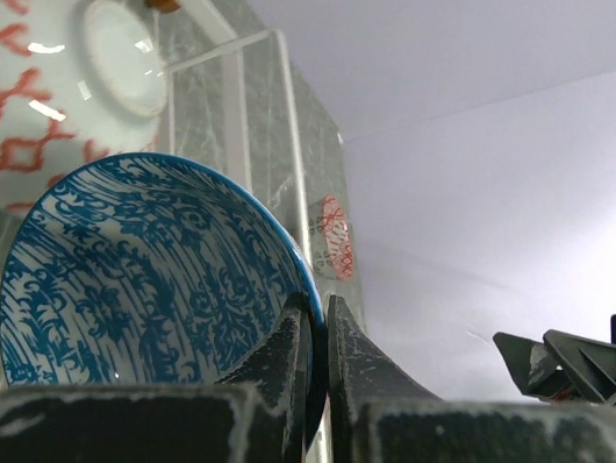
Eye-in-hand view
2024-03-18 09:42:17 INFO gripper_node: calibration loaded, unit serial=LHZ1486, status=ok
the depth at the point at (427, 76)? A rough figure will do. Depth: 84 centimeters.
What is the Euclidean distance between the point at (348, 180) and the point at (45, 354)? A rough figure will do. About 89 centimeters.
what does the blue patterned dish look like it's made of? it looks like glazed ceramic.
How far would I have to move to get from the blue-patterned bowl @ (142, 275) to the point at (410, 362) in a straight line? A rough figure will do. They're about 79 centimeters apart.
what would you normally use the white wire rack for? it's normally used to hold dishes while they drain and dry.
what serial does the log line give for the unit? LHZ1486
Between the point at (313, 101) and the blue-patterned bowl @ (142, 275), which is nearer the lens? The blue-patterned bowl @ (142, 275).
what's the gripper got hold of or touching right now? a blue and white patterned dish
